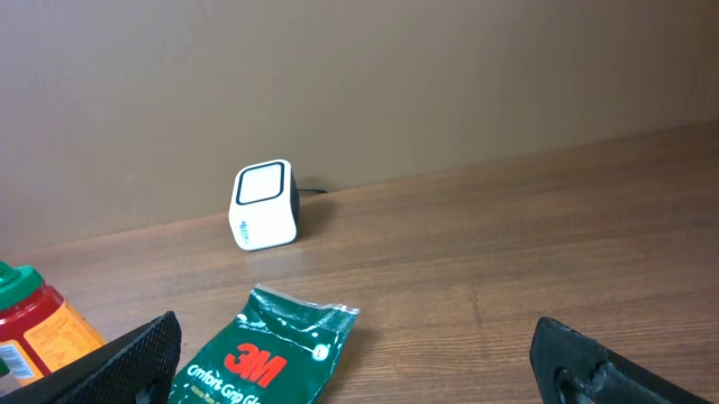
(1) Lateral offset, tool tip to the barcode at (18, 363)?
Solution: Left by 22.1cm
(2) How should I move — left/right, up/down — so the gripper aims at the teal packet at (265, 364)?
Solution: Left by 7.8cm and down by 18.3cm
(3) How far forward until the jaws are level with the teal packet at (265, 364)?
Solution: 15.0cm
(4) Report the distance the barcode at (18, 363) lies ahead of the fingertips along the gripper's heading.
Solution: 9.7cm
(5) Where does the barcode at (18, 363) lie vertically with respect to the gripper's line of approach, according to the wrist camera?
Solution: Down by 12.3cm
